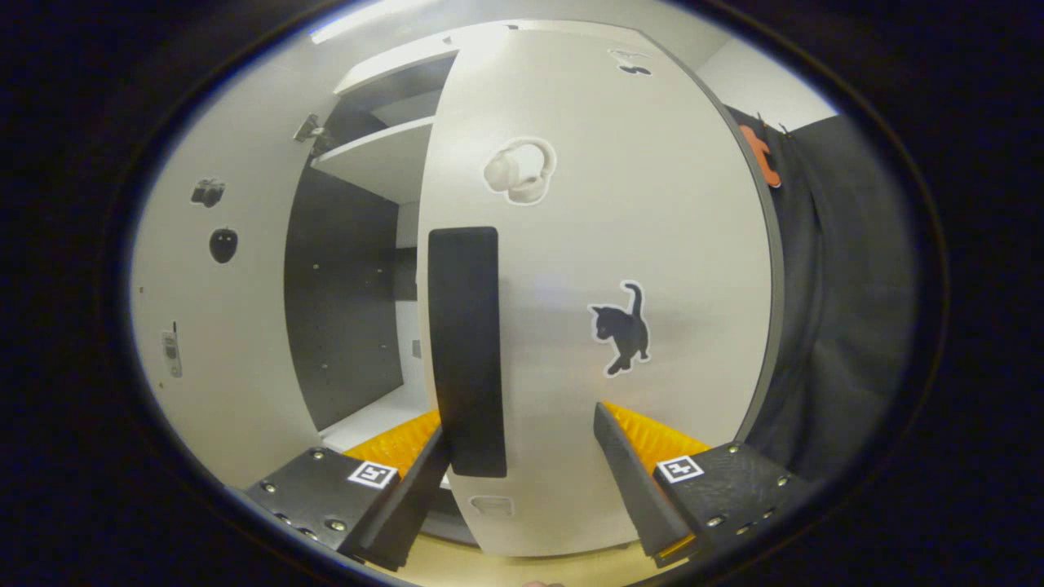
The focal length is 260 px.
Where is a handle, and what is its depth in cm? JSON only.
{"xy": [465, 350], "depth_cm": 11.2}
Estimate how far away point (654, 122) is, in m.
0.129
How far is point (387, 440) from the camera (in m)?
0.093
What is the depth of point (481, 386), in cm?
11.3
